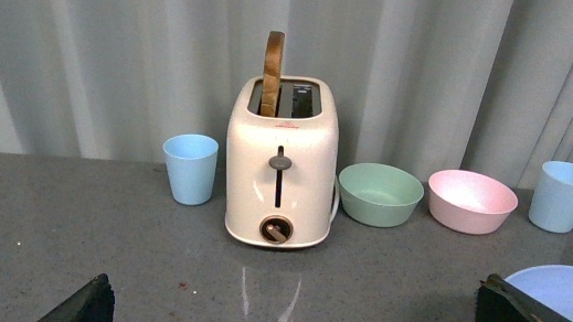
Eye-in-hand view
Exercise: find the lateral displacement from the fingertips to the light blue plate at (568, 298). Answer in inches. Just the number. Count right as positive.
11.4

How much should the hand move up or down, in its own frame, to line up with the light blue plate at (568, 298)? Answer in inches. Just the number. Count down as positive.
8.6

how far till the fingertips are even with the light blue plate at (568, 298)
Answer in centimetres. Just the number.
23.2

